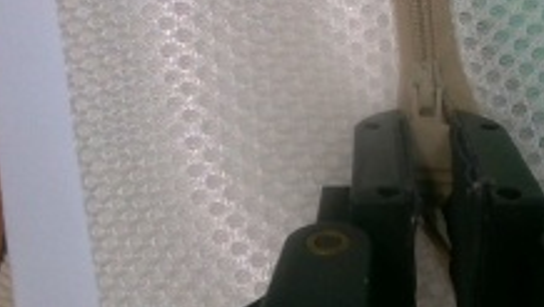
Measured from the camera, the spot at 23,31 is 14 cm away.
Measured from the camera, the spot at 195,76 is 13 cm away.
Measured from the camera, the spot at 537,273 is 7 cm away.
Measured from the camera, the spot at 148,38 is 13 cm away.
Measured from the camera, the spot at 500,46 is 11 cm away.
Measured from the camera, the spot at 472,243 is 7 cm away.
